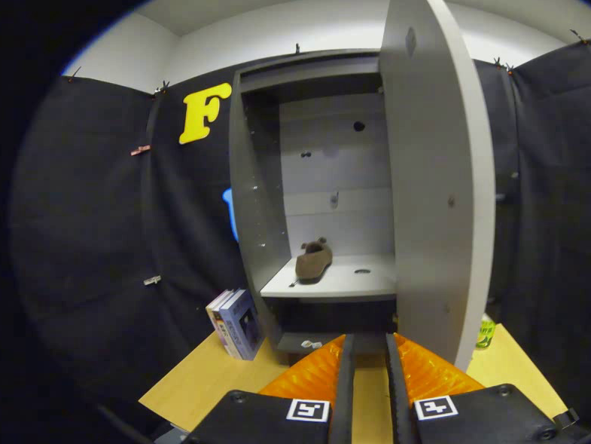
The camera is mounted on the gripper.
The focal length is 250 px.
(1) Need depth of the shelf @ (340, 283) from the camera. In centimetres, please.
Solution: about 55.2 centimetres
(2) how far away is the shoe cabinet @ (257, 200) from the camera in this shot
In centimetres, please.
Solution: about 59.6 centimetres
(3) depth from camera for the brown shoe @ (313, 261)
In centimetres, please.
Solution: about 56.3 centimetres
(4) Let me know the depth of the point at (190, 359). In centimetres, please.
Solution: about 69.1 centimetres
(5) how far is it the brown shoe @ (313, 261) to the point at (199, 147)
In centimetres, please.
Solution: about 77.7 centimetres
(6) Roughly how far is the point at (190, 359) from the point at (379, 108) in the actual scene? In centimetres, please.
Solution: about 114.5 centimetres
